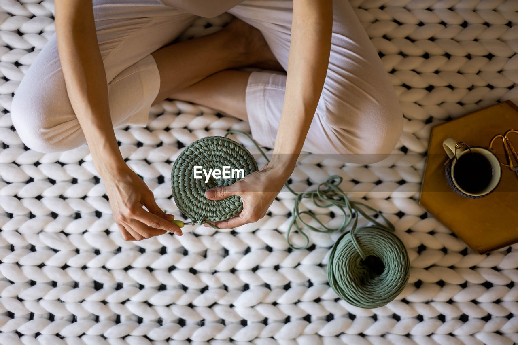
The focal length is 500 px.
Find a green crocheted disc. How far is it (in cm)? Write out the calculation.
Location: (198, 186)
Edges: (190, 217), (229, 138)
Apparent size = √((229 − 190)² + (217 − 138)²) = 88 px
Actual size ≈ 12.9 cm
Distance = focal length × actual size / apparent size = 500 × 12.9 / 88 = 73.3 cm
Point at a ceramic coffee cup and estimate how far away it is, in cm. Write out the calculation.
Location: (471, 169)
Edges: (443, 141), (493, 190)
Apparent size = √((493 − 443)² + (190 − 141)²) = 70 px
Actual size ≈ 11.3 cm
Distance = focal length × actual size / apparent size = 500 × 11.3 / 70 = 80.7 cm
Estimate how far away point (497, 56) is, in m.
0.859
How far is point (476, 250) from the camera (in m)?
0.832
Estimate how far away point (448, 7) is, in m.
0.859
